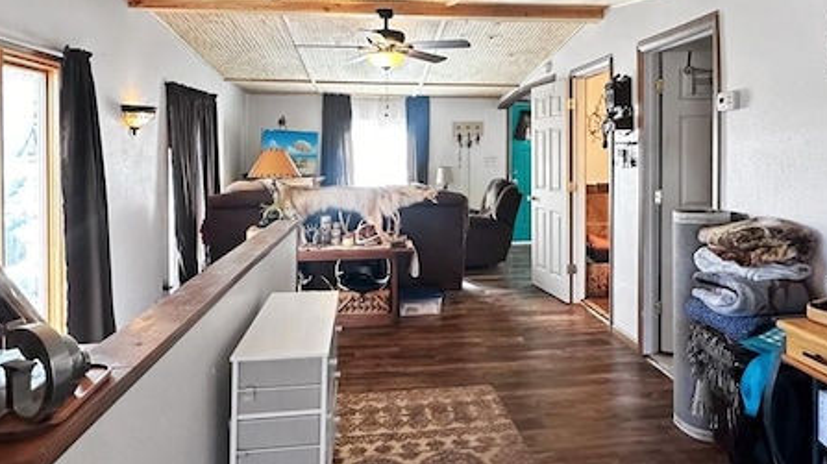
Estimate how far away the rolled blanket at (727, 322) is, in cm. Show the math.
Edge pixels: (686, 308), (771, 327)
Actual size ≈ 37.0 cm
Size in pixels = √((771 - 686)² + (327 - 308)²) = 87 px
Focal length ≈ 600 px
Distance = focal length · actual size / size in pixels = 600 · 37.0 / 87 = 255.2 cm
